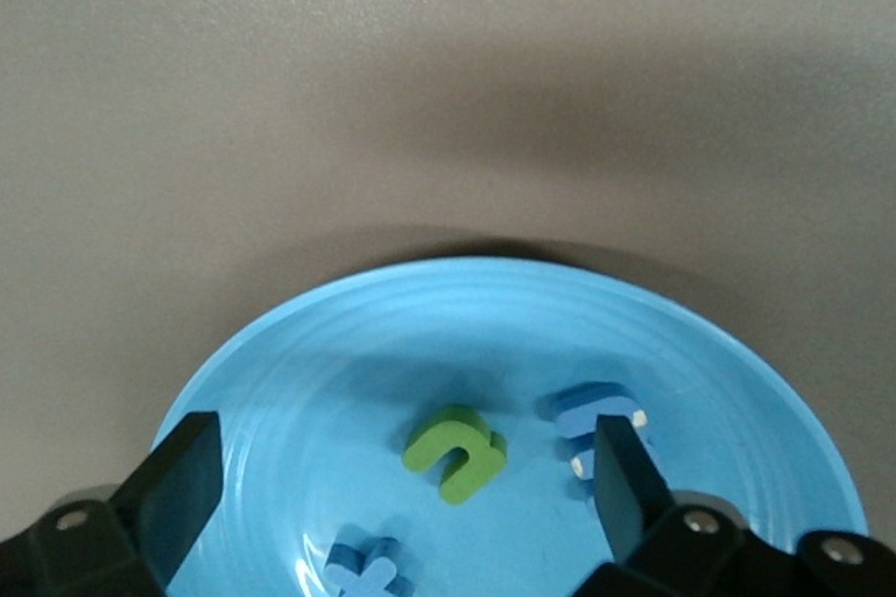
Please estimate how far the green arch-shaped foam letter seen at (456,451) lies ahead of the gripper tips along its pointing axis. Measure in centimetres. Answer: 2.3
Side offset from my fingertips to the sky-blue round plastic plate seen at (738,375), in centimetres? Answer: right by 8.3
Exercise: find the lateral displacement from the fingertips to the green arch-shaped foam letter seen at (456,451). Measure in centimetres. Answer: right by 1.3
